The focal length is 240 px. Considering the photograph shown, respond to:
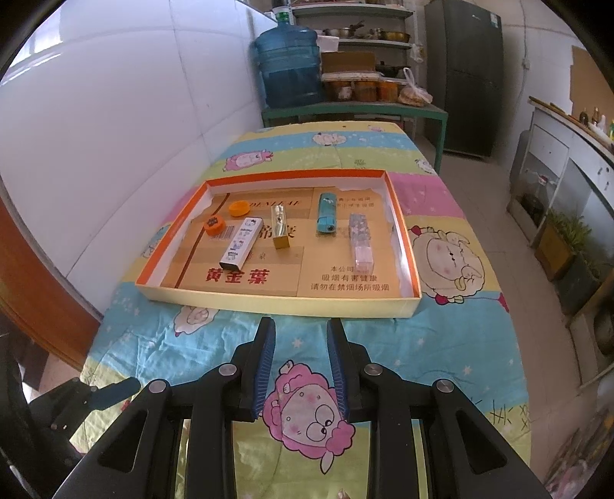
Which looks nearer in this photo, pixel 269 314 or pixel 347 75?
pixel 269 314

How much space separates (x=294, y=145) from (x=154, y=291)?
452mm

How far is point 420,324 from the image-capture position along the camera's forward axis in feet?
0.637

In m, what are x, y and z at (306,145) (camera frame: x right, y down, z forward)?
(0.009, -0.276, 0.508)

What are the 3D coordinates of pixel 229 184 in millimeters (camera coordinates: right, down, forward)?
(-125, -133, 375)

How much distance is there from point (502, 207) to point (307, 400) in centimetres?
163.4

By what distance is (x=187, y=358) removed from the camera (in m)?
0.197

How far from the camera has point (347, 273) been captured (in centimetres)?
24.3

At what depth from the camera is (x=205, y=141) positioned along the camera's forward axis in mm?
498

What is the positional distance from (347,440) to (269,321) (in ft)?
0.384

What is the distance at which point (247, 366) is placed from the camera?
0.080 m

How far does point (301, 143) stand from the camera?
20.65 inches

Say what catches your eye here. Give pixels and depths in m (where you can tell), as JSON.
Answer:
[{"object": "cartoon-print quilt", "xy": [441, 338], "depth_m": 0.181}, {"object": "green bench", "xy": [353, 109], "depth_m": 0.809}, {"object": "large blue water jug", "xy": [290, 65]}, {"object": "dark refrigerator", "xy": [466, 73]}]

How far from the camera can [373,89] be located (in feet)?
2.585

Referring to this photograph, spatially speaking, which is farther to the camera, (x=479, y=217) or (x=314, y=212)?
(x=479, y=217)

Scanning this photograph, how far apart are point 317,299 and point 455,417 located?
145mm

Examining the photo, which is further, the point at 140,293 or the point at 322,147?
the point at 322,147

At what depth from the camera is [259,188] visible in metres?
0.373
